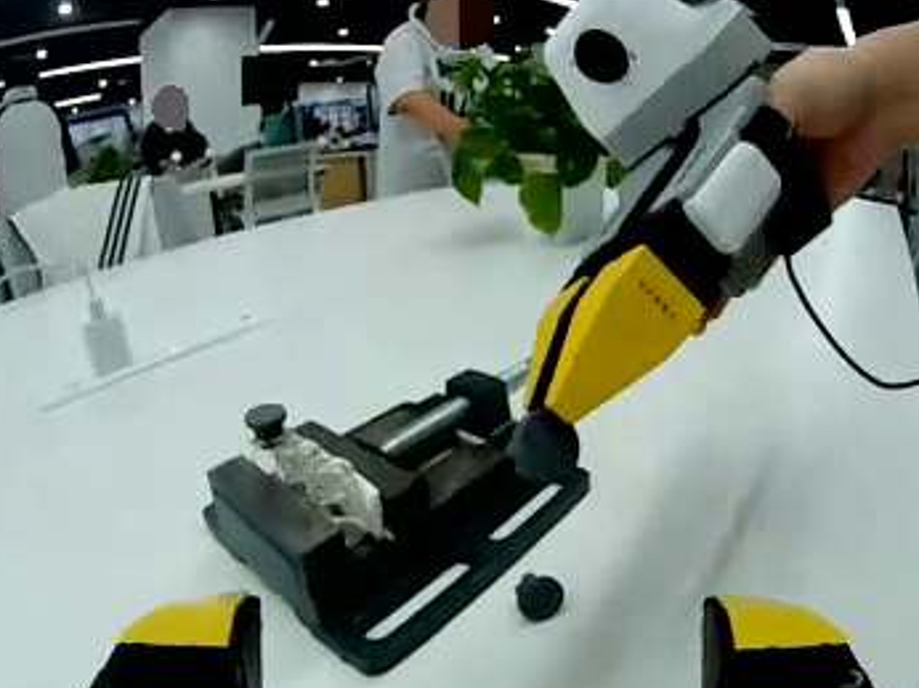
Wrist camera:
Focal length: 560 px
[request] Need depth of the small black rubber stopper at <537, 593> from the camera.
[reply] Approximately 199 mm.
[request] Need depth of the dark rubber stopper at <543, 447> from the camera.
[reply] Approximately 139 mm.
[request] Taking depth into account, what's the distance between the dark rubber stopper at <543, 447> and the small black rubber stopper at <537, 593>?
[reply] 89 mm or so.
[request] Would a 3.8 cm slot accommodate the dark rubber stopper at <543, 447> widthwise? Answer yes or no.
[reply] Yes.
